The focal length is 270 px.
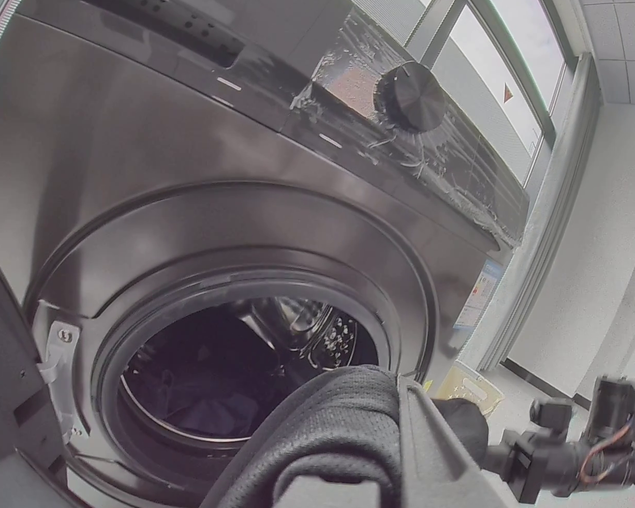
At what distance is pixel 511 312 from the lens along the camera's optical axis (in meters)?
1.57

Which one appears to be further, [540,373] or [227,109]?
[540,373]

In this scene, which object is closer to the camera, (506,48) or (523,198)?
(523,198)

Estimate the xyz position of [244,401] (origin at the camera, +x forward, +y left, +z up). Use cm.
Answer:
(40.1, 12.2, -23.0)

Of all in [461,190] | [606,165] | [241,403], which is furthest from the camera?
[606,165]

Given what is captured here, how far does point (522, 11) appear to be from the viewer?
98.7 centimetres

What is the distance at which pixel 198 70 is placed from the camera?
13.8 centimetres

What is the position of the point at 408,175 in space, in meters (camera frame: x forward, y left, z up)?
(0.216, -0.076, 0.068)

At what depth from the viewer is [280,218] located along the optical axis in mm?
202

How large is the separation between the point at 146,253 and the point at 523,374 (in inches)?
103.07

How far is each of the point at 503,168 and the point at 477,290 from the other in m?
0.18

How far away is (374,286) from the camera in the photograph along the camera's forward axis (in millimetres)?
265

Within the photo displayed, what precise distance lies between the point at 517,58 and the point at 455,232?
1.76 metres

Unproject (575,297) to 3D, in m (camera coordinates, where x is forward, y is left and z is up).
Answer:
(1.515, -2.024, -0.392)

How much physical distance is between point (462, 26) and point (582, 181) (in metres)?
1.82

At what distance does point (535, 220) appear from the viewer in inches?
57.03

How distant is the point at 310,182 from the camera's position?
7.57 inches

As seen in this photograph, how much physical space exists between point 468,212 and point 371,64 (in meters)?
0.19

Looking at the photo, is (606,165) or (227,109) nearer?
(227,109)

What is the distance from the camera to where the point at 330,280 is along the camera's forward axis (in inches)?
9.31

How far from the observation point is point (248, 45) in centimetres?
13.6

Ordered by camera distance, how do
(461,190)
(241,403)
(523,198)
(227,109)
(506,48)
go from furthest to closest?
(506,48) → (241,403) → (523,198) → (461,190) → (227,109)

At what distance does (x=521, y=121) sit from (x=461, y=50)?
0.79 m
